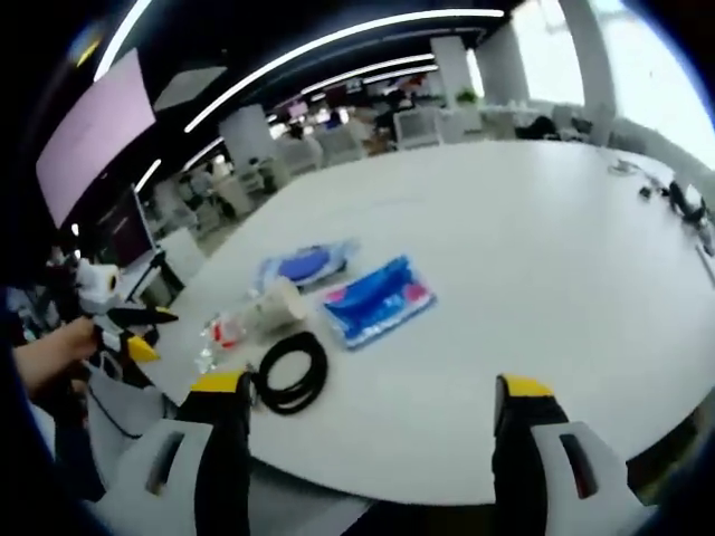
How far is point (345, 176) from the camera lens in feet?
2.906

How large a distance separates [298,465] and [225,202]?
5.133 m

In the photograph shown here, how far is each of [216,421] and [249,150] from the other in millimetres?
5884

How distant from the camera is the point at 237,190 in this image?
152.44 inches

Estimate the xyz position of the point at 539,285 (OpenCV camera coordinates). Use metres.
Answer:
(0.227, 0.017, 0.258)

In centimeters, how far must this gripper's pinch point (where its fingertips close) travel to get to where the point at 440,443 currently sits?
11.8

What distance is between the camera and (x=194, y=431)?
0.214 m

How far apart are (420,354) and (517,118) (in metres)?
3.244

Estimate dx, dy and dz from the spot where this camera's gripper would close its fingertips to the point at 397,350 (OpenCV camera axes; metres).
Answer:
(0.021, 0.033, 0.131)

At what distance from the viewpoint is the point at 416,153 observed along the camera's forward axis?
2.994ft

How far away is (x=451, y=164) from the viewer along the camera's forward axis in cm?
69.6

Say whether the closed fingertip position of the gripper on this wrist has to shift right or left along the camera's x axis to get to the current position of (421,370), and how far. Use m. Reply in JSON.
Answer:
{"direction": "right", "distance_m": 0.044}

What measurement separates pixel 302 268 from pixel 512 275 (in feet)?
1.153

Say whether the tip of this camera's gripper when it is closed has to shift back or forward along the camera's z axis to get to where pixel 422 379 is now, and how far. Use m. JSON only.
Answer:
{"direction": "forward", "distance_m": 0.095}

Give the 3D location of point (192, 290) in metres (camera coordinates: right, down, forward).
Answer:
(-0.515, 0.053, 0.551)

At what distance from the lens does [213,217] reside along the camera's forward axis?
13.740 feet

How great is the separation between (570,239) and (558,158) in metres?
0.567

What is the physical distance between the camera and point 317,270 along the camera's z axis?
1.345 feet

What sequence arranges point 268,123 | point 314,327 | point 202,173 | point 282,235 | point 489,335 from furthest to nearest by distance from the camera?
point 268,123 → point 202,173 → point 282,235 → point 314,327 → point 489,335

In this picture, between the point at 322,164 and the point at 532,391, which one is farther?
the point at 322,164

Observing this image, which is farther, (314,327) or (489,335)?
(314,327)

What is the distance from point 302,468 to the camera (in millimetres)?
171

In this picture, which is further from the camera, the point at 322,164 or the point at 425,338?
the point at 322,164

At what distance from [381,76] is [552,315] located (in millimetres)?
5890

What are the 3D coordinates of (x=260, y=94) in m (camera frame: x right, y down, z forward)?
(-2.477, -4.087, 3.852)

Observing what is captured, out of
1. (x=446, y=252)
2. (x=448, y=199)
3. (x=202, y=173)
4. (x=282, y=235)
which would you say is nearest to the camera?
(x=446, y=252)

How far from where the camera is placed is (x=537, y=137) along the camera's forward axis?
1.616 meters
